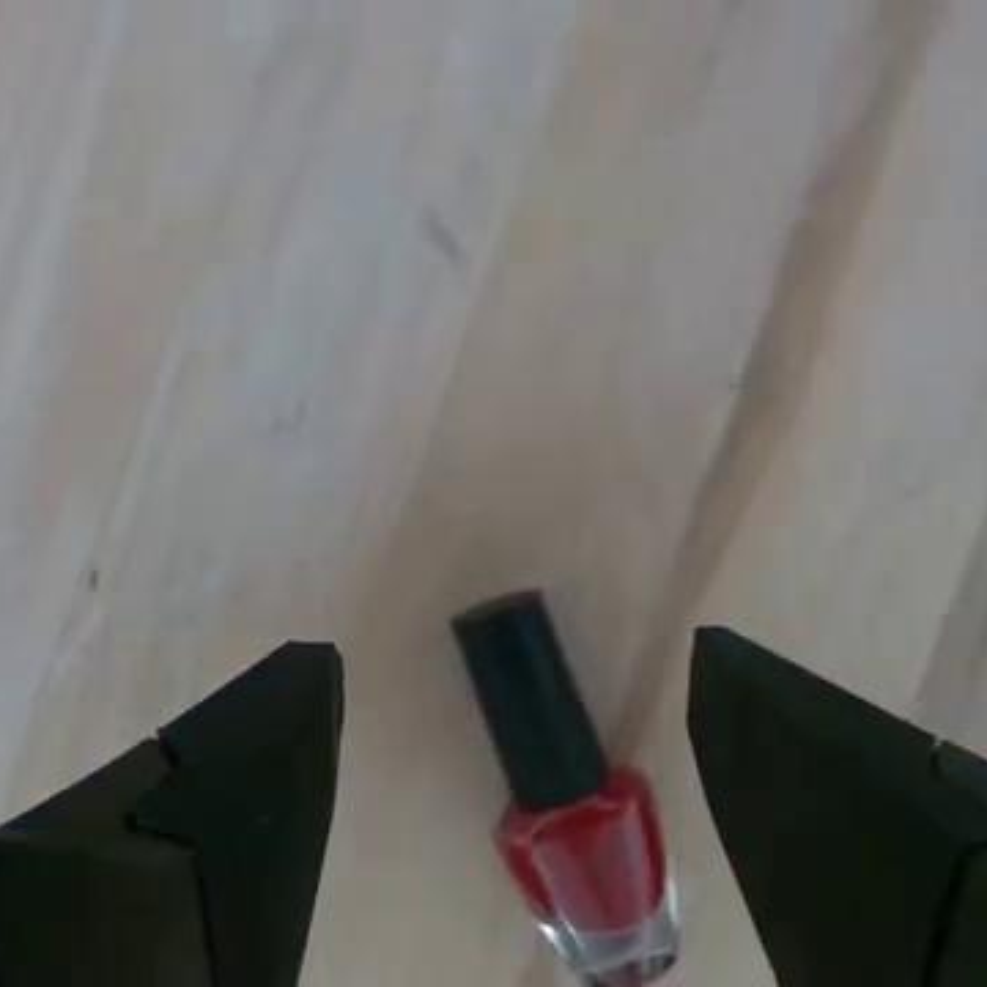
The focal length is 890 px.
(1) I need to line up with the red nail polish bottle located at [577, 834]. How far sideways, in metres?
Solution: right by 0.013 m
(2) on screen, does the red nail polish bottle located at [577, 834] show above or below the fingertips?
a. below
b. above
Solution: a.
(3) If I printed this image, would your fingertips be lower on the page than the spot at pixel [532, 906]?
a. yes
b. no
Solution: b.
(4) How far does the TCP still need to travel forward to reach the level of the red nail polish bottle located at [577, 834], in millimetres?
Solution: 16 mm
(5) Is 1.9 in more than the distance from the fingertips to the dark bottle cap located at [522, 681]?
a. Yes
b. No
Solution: a.
